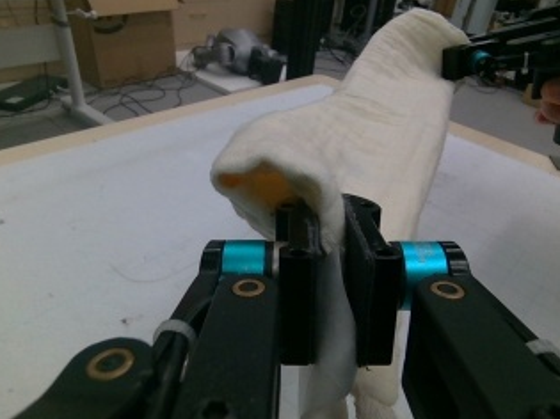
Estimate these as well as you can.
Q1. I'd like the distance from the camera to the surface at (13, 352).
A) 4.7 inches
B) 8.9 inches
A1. B

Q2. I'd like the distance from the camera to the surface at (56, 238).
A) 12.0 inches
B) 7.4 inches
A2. A

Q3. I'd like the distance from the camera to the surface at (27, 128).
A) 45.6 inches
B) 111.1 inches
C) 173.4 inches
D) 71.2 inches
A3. D

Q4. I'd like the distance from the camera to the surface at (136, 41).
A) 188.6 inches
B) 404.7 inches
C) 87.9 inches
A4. C

